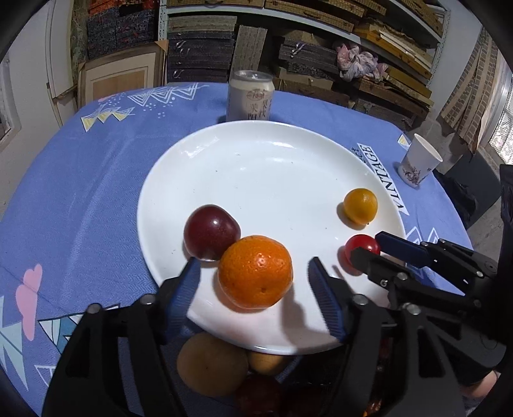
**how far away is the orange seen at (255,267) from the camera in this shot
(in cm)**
10.2 cm.

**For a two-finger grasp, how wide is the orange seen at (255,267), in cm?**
4.4 cm.

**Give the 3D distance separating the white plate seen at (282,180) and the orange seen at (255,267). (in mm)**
135 mm.

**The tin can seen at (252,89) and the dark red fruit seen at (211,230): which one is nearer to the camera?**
The dark red fruit.

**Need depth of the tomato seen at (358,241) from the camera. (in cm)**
14.7 cm.

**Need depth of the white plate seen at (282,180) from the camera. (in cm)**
21.7 cm.

